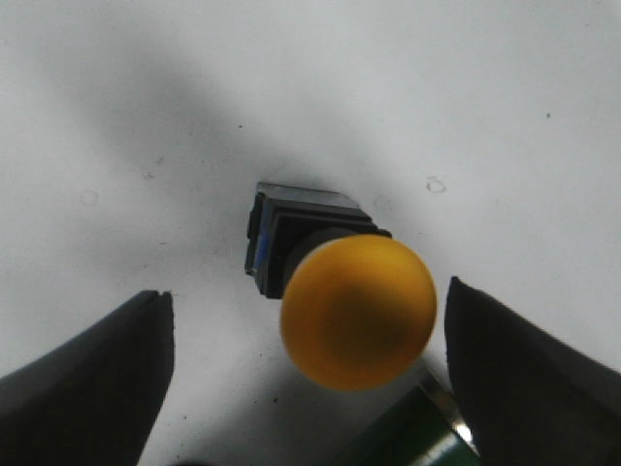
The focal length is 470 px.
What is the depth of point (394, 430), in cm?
13.8
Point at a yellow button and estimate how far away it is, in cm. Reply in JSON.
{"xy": [359, 311], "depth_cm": 10.8}
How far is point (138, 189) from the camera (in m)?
0.162
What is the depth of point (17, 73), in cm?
14.5
